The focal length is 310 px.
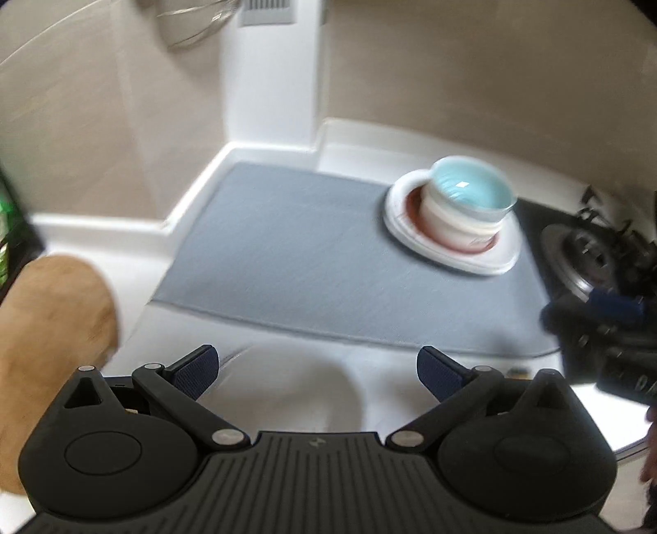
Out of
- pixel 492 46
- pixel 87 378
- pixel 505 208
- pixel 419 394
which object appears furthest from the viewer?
pixel 492 46

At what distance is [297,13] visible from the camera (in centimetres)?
30.3

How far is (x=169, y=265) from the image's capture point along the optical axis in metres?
0.356

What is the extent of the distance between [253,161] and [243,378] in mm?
370

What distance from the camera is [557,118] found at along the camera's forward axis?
44.3 centimetres

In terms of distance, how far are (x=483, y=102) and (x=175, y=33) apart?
55.3 centimetres

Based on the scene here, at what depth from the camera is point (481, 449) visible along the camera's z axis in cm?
5.1

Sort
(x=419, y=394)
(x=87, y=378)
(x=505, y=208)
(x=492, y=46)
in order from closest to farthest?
1. (x=87, y=378)
2. (x=419, y=394)
3. (x=505, y=208)
4. (x=492, y=46)

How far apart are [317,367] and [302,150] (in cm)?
35.0

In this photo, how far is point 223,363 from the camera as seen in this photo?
0.276 m

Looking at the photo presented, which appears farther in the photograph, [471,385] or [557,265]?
[557,265]

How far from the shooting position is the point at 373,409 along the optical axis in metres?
0.260

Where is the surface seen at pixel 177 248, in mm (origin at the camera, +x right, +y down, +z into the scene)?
(-181, -33, 354)

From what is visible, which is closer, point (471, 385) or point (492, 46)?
point (471, 385)

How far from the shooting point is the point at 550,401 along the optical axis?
2.73 inches

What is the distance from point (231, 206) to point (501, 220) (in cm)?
37.6

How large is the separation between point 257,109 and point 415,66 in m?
0.308

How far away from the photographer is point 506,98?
452 millimetres

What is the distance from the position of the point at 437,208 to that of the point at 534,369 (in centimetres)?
23.7

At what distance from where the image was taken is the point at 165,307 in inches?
12.31

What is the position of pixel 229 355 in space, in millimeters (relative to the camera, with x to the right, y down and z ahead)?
(-90, 80, 284)

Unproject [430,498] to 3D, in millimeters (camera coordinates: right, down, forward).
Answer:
(19, 39, 40)

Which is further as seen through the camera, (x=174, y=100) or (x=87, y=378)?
(x=174, y=100)
